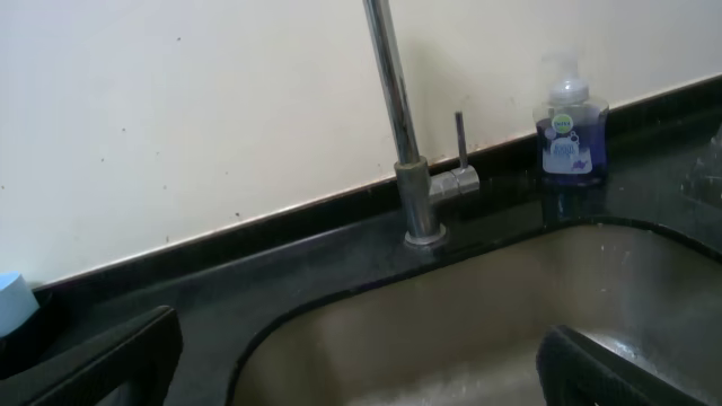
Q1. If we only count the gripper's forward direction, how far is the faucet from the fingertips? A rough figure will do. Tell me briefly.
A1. Approx. 303 millimetres.

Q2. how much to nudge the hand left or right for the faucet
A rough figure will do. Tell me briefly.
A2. Best guess: 67 millimetres right.

